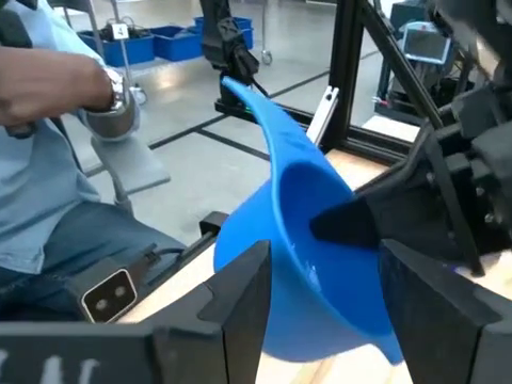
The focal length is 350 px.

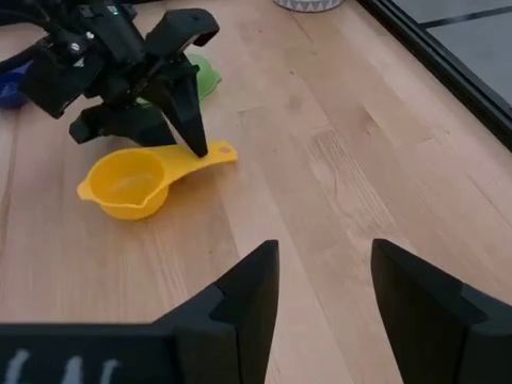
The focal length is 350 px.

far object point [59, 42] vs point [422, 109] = Point [422, 109].
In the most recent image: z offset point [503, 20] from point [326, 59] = 1535 mm.
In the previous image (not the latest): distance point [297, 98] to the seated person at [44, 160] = 2904 mm.
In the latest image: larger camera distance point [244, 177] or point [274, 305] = Point [244, 177].
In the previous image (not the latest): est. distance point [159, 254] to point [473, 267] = 311 mm.
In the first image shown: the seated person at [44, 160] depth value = 758 mm.
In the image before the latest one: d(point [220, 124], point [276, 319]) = 3175 mm.
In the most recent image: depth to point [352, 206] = 310 mm.
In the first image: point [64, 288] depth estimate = 620 mm.
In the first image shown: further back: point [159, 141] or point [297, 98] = Point [297, 98].
